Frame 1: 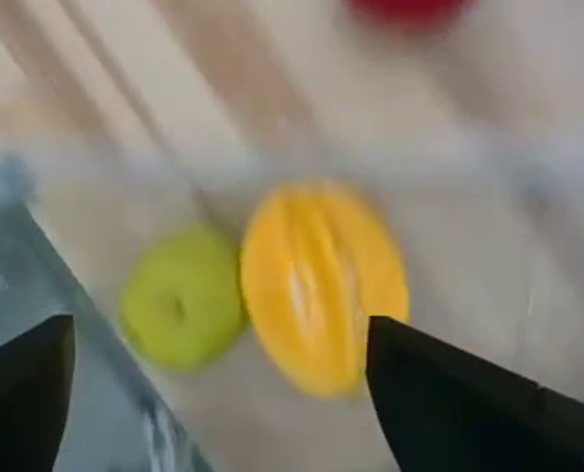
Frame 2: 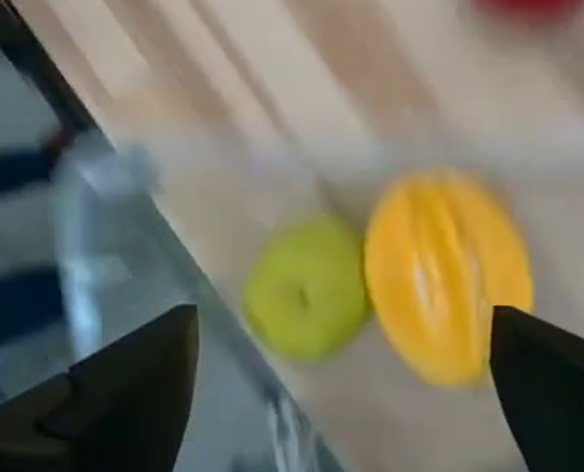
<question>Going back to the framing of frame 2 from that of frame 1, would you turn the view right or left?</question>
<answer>left</answer>
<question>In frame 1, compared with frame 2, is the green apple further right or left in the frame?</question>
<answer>left</answer>
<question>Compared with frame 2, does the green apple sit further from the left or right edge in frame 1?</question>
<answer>right</answer>
